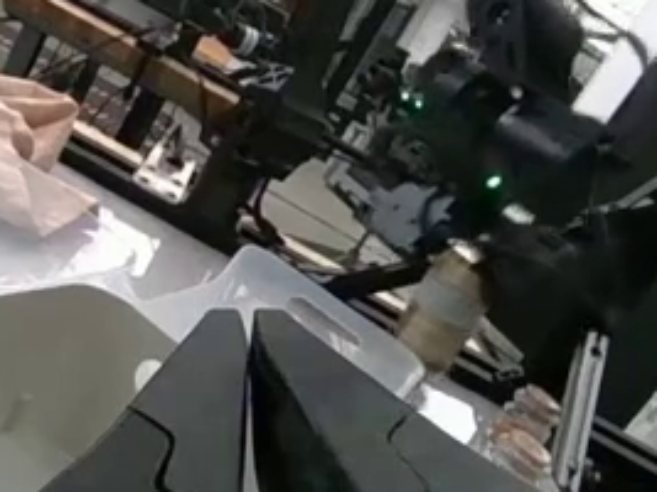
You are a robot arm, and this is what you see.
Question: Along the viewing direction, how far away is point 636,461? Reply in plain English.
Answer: In this image, the depth of point 636,461 is roughly 35.0 inches.

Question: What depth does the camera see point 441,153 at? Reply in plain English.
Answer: Measured from the camera, point 441,153 is 24.4 inches away.

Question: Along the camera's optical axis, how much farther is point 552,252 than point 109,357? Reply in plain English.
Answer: The additional distance from the camera to point 552,252, beyond point 109,357, is 10.8 inches.

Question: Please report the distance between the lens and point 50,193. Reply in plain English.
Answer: From where the picture was taken, point 50,193 is about 22.0 inches away.

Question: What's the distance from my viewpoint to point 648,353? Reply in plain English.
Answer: The z-distance from the camera to point 648,353 is 124.0 inches.

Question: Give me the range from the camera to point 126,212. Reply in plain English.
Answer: The distance from the camera to point 126,212 comes out to 27.9 inches.

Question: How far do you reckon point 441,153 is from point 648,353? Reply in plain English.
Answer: The direct distance between point 441,153 and point 648,353 works out to 109.3 inches.

